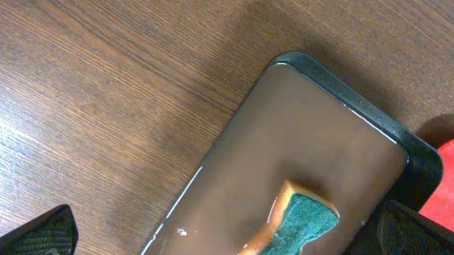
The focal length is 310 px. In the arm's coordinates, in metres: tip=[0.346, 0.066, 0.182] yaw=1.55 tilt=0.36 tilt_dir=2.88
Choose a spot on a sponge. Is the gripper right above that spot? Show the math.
Sponge: pixel (304, 215)
Spot straight below the gripper: (210, 124)
Offset right in the picture ≈ 0.083 m
Offset up in the picture ≈ -0.078 m
Picture right, in the arm's axes = (cos(yaw), sin(yaw)) = (cos(1.55), sin(1.55)) = (0.021, 1.000)
Picture up, in the arm's axes = (-sin(yaw), cos(yaw)) = (-1.000, 0.021)
Move = offset right × picture right + offset up × picture up = 0.083 × (0.021, 1.000) + (-0.078) × (-1.000, 0.021) = (0.080, 0.081) m
New position = tip + move = (0.346, 0.066) + (0.080, 0.081) = (0.426, 0.147) m
Distance to move = √(0.080² + 0.081²) = 0.114 m
Lined up (within 0.02 m)? 0.114 ≥ 0.02, so no
